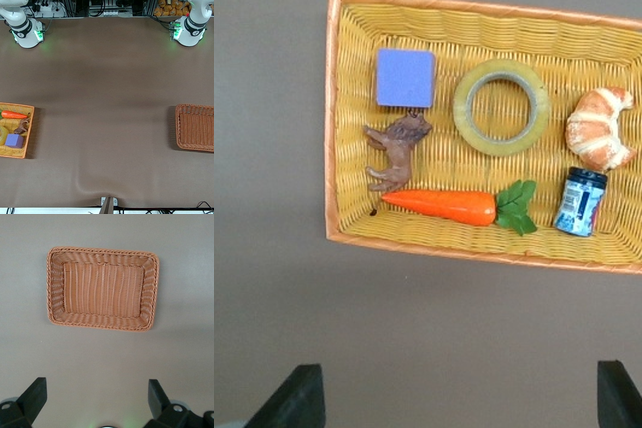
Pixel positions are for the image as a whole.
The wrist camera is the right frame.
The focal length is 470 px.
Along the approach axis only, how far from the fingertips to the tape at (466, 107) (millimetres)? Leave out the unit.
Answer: 394
